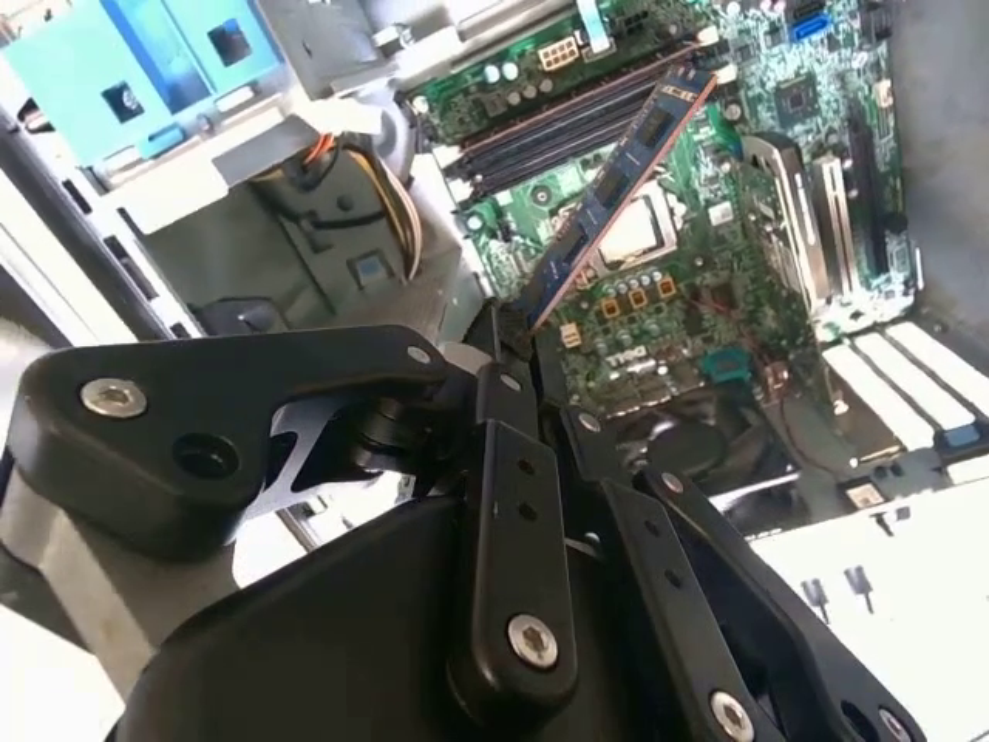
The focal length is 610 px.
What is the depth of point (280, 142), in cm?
27.7
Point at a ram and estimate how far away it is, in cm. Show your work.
Pixel: (626, 186)
Opposite edges: (526, 312), (696, 70)
Apparent size = sqrt((696 - 526)^2 + (312 - 70)^2) = 296 px
Actual size: about 7.1 cm
Distance = focal length * actual size / apparent size = 610 * 7.1 / 296 = 14.6 cm
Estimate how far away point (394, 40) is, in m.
0.33
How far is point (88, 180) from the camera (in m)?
0.22
